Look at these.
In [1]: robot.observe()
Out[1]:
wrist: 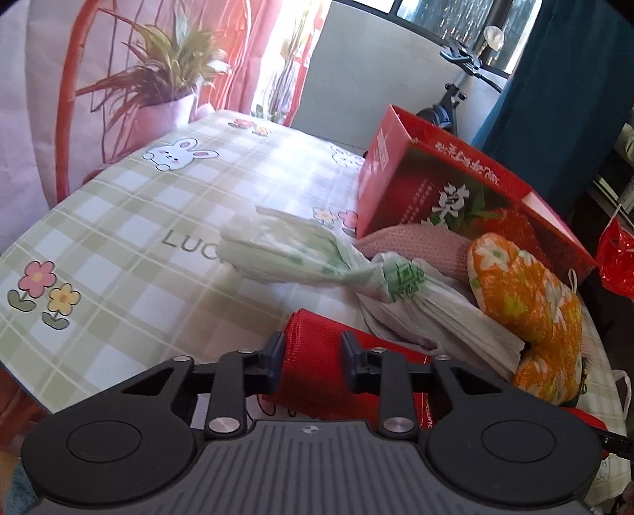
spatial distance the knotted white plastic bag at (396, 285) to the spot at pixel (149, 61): 39.2 cm
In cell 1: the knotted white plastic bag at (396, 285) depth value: 18.3 cm
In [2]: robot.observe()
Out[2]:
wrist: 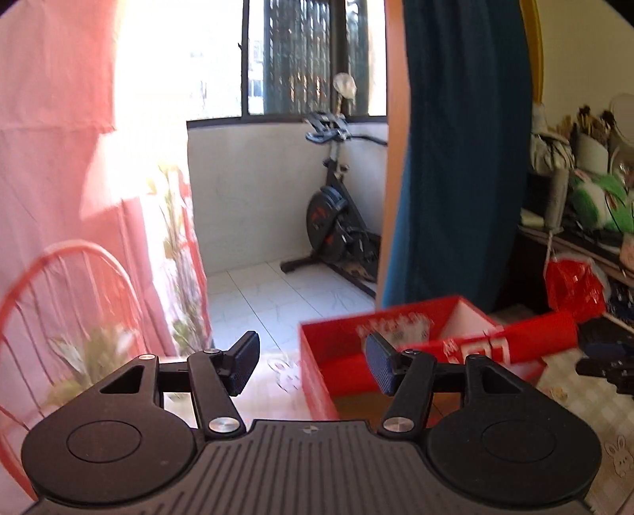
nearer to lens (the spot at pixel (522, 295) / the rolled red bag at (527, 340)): the rolled red bag at (527, 340)
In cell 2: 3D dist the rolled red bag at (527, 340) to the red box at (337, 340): 28.6 cm
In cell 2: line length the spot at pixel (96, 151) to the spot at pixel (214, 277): 164.6 cm
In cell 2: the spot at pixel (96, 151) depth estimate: 32.3 cm
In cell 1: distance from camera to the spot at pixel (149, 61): 26.9 cm
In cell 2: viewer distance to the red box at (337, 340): 44.9 cm
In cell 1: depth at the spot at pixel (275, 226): 21.4 cm
